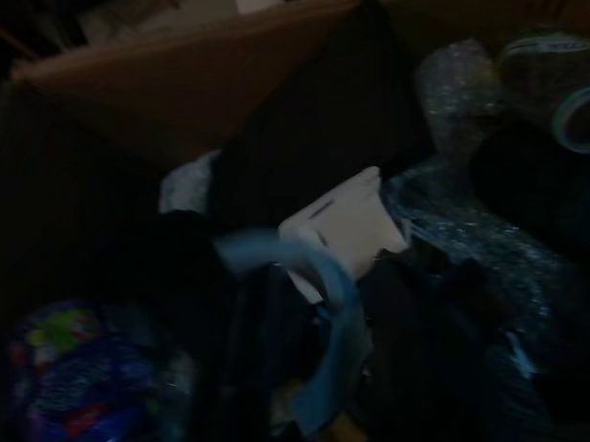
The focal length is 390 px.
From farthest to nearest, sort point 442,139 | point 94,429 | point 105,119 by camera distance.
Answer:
1. point 105,119
2. point 442,139
3. point 94,429

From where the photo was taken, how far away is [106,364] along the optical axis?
239mm

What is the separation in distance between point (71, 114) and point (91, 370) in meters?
0.220

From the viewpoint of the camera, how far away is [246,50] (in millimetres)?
311

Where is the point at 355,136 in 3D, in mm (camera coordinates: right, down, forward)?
(38, -53, 245)

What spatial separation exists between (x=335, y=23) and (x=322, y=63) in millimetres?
34

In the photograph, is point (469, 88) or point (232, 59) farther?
point (232, 59)

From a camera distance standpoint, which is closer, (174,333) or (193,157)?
(174,333)

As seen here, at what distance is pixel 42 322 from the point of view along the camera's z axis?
0.780 feet

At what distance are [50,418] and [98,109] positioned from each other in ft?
0.788

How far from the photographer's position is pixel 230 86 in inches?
13.27

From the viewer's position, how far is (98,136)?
36.1 cm

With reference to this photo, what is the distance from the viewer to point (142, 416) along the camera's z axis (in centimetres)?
23.3

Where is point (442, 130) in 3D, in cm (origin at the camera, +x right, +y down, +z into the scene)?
(10.0, -6.2, 26.4)

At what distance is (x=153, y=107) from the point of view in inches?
13.51

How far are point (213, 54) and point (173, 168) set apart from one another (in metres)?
0.144

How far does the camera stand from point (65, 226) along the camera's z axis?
1.069ft

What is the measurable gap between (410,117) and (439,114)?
0.167ft

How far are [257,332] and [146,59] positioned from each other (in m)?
0.291

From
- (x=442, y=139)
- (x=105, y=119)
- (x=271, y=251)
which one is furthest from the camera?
(x=105, y=119)

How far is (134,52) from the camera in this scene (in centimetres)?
30.0

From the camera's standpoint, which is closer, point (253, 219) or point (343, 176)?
point (343, 176)

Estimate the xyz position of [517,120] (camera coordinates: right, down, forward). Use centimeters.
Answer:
(14.8, -6.7, 25.7)
